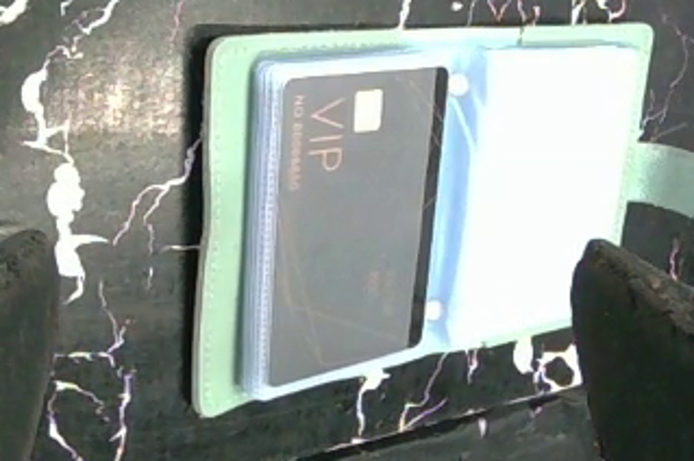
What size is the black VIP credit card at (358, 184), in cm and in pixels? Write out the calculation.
Physical span ~ 8.4 cm
Opposite edges: (352, 365), (362, 75)
Span in pixels = sqrt((362 - 352)**2 + (365 - 75)**2) = 290 px
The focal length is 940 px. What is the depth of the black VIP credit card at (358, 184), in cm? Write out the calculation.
Depth = focal length * physical span / span in pixels = 940 * 8.4 / 290 = 27.2 cm
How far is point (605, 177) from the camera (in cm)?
31.0
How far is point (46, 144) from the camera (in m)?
0.218
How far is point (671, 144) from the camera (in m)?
0.337
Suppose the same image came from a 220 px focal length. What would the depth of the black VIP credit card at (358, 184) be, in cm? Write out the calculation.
Depth = focal length * physical span / span in pixels = 220 * 8.4 / 290 = 6.4 cm
